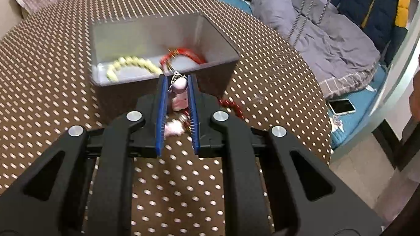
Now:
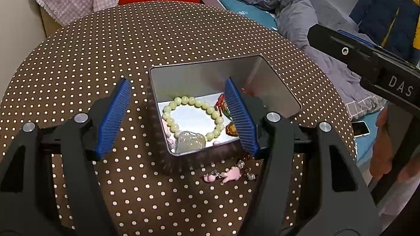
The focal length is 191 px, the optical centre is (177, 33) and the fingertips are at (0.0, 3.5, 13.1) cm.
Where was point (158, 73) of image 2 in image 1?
[100, 31]
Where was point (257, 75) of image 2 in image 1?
[201, 35]
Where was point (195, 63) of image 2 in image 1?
[136, 20]
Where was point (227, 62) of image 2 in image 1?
[168, 19]
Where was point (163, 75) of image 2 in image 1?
[104, 33]
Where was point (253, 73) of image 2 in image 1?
[197, 32]
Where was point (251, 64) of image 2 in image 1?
[194, 23]
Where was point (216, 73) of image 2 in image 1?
[160, 33]
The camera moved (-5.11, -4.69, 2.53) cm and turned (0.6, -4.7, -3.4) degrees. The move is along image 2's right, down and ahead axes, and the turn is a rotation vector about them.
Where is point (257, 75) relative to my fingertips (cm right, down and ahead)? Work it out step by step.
In image 1: (201, 35)
Lens distortion: too large to triangulate
Depth ≈ 22.6 cm
Right of the camera ≈ 10.3 cm
Down from the camera ≈ 5.6 cm
Offset = (right, down, depth) − fingertips = (10.3, 5.6, 22.6) − (0.0, 3.5, 13.1) = (10.3, 2.1, 9.5) cm
Between the fingers? no
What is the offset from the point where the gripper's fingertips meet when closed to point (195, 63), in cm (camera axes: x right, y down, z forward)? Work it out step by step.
In image 1: (136, 20)
Lens distortion: small
With the camera's turn undone = (136, 20) rotated by (-0.6, 4.7, 3.4) degrees = (153, 20)
Parallax in y = 20 − 63 = -43 px
Pixels from centre = 20 − 33 = -13 px
Depth = (focal length × move down − pixels from centre × move ahead) / parallax = (191 × (-4.69) − (-13) × 2.53) / (-43) = (-895.79 − (-32.89)) / (-43) = -862.9 / (-43) = 20.1 cm
Right of the camera = (x − centre x) × depth / focal length = (195 − 177) × 20.1 / 191 = 1.9 cm
Down from the camera = (y − centre y) × depth / focal length = (63 − 33) × 20.1 / 191 = 3.2 cm
Offset = (right, down, depth) − fingertips = (1.9, 3.2, 20.1) − (0.0, 3.5, 13.1) = (1.9, -0.3, 7.0) cm
Between the fingers? no
